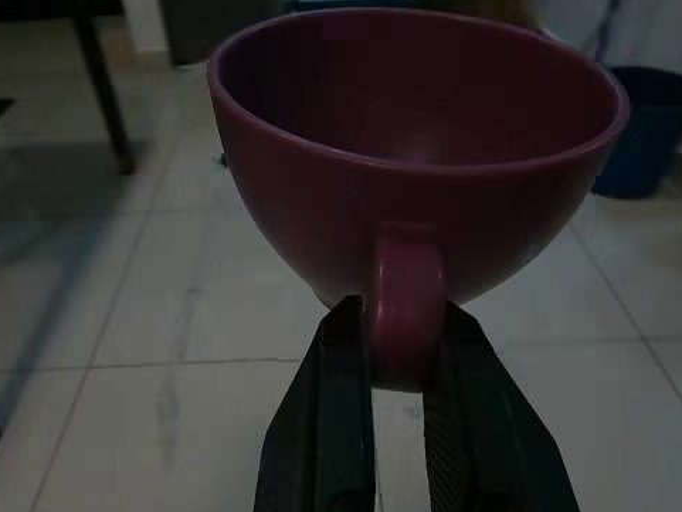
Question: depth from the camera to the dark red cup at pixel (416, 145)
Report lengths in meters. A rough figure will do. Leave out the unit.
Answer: 0.17

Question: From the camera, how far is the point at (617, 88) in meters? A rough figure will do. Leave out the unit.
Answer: 0.12

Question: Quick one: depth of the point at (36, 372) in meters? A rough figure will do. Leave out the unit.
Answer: 1.13

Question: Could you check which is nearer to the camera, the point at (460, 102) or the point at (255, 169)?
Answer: point at (255, 169)

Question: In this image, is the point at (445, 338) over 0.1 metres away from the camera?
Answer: no

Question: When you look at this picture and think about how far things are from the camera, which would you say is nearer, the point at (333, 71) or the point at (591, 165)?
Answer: point at (591, 165)

